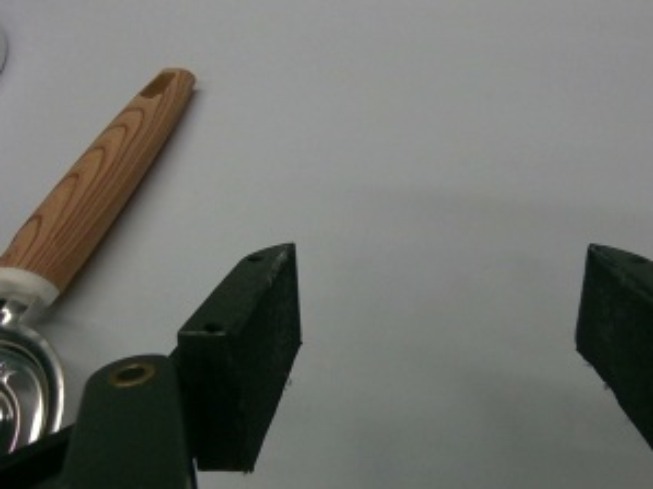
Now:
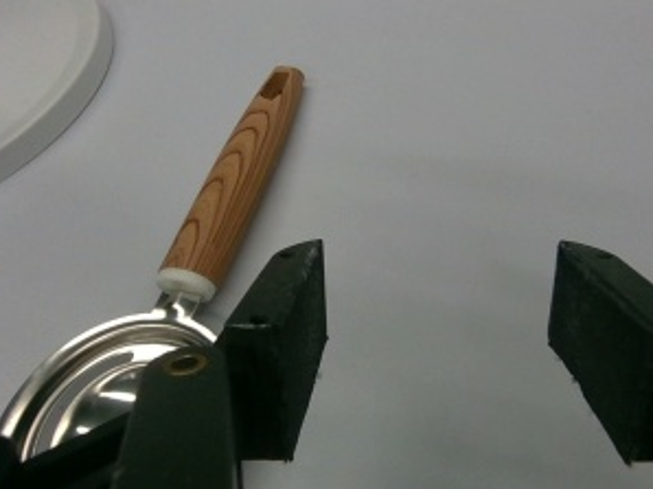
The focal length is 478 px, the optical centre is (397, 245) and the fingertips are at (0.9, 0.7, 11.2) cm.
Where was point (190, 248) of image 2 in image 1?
[26, 246]
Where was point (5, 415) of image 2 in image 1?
out of view
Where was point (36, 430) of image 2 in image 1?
out of view
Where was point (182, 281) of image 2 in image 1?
[15, 282]
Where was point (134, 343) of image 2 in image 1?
out of view
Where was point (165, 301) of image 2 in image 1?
out of view
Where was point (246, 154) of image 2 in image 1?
[111, 150]
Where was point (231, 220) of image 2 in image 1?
[81, 216]
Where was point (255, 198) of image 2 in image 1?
[120, 195]
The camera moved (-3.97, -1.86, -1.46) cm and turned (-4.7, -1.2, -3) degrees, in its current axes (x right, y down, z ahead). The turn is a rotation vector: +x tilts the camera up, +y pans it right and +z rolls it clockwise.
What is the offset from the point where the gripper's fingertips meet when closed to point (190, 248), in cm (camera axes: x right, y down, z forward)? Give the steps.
Match in image 1: (26, 246)
Lens distortion: small
With the camera's turn undone = (26, 246) rotated by (4.7, 1.2, 3) degrees = (42, 188)
Parallax in x = 42 - 190 = -148 px
Pixels from centre = 42 - 397 = -355 px
Depth = (focal length * move right - pixels from centre * move ahead) / parallax = (478 * (-3.97) - (-355) * (-1.46)) / (-148) = (-1897.66 - 518.3) / (-148) = -2415.96 / (-148) = 16.3 cm
Right of the camera = (x - centre x) * depth / focal length = (190 - 397) * 16.3 / 478 = -7.1 cm
Down from the camera = (y - centre y) * depth / focal length = (248 - 245) * 16.3 / 478 = 0.1 cm
Offset = (right, down, depth) - fingertips = (-7.1, 0.1, 16.3) - (0.9, 0.7, 11.2) = (-8.0, -0.6, 5.1) cm
Between the fingers? no
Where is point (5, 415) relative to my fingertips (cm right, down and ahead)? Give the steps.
Match in image 1: out of view, so can't triangulate
Estimated depth ≈ 14.6 cm
Right of the camera ≈ -12.1 cm
Down from the camera ≈ 5.3 cm
Offset = (right, down, depth) - fingertips = (-12.1, 5.3, 14.6) - (0.9, 0.7, 11.2) = (-13.0, 4.6, 3.4) cm
Between the fingers? no
